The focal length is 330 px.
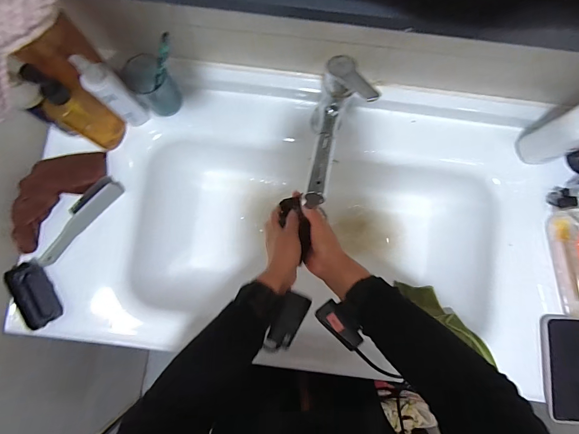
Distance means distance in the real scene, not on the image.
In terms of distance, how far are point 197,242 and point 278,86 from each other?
1.141ft

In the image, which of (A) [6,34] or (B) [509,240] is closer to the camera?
(A) [6,34]

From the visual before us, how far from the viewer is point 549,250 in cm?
59.0

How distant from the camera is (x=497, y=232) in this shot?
605mm

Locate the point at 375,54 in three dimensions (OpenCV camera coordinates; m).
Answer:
(0.143, -0.272, 0.558)

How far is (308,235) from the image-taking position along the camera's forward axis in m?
0.511

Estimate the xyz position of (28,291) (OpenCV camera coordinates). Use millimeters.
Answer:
(-436, 124, 560)

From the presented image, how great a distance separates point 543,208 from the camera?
0.600m

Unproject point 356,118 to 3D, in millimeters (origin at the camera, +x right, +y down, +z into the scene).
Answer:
(129, -188, 641)

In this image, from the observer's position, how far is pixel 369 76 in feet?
1.883

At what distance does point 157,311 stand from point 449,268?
574 mm

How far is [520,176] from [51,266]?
832 mm

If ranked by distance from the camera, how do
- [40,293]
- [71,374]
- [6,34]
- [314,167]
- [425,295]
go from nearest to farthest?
1. [6,34]
2. [314,167]
3. [40,293]
4. [425,295]
5. [71,374]

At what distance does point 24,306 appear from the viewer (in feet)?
1.804

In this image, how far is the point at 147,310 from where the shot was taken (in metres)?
0.618

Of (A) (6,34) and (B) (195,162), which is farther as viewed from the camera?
(B) (195,162)

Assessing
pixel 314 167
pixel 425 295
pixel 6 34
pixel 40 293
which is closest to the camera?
pixel 6 34

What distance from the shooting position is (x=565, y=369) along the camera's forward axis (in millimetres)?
547

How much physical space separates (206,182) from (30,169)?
29.7 cm

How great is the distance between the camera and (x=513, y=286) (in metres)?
0.591

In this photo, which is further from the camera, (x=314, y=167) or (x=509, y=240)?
(x=509, y=240)

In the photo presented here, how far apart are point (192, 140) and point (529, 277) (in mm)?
664

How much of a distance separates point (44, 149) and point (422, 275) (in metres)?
0.769
